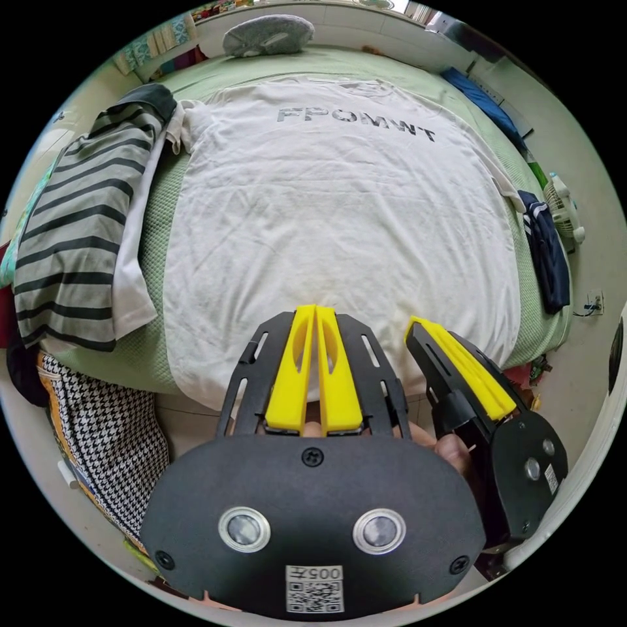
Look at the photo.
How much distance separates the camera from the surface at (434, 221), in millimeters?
199 millimeters

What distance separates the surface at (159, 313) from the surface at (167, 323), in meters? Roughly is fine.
0.02 meters

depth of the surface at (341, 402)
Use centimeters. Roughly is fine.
7 centimeters

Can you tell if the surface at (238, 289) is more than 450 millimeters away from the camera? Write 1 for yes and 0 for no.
0

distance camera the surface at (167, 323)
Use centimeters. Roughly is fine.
19 centimeters

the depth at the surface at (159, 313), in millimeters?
191 millimeters

